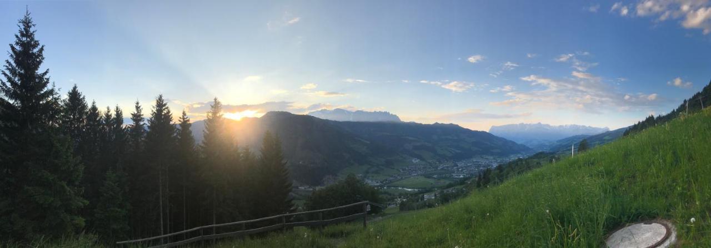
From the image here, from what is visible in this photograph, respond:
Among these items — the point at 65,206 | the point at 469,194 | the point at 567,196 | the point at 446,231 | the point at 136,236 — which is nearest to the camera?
the point at 567,196

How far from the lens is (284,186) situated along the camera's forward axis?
43406mm

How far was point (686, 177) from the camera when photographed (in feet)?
16.8

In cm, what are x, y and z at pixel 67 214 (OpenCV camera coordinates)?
(-2018, 634, 2108)

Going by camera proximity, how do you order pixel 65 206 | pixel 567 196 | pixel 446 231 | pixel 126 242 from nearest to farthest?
pixel 567 196
pixel 446 231
pixel 126 242
pixel 65 206

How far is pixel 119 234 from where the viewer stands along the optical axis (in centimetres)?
3145

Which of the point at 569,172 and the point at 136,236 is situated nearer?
the point at 569,172

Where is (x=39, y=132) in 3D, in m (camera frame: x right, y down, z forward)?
(-22.19, 0.59, 21.14)

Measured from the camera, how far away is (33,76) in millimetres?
21750

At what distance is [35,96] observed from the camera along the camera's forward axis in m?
21.6

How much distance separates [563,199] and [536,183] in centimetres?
387

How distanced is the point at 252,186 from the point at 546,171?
3920 centimetres

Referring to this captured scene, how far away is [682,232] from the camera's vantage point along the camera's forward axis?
3635 mm

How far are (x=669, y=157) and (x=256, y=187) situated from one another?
42.3 metres

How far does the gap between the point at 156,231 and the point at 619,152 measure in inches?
1819

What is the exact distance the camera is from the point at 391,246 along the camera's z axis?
812 cm

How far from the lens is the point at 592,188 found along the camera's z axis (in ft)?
17.7

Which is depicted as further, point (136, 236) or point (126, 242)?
point (136, 236)

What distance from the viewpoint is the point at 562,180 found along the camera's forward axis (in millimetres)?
7082

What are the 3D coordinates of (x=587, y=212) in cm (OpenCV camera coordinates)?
(347, 133, 450)

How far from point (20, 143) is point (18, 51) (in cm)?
682

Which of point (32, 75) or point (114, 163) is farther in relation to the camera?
point (114, 163)

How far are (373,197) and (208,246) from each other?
61300mm
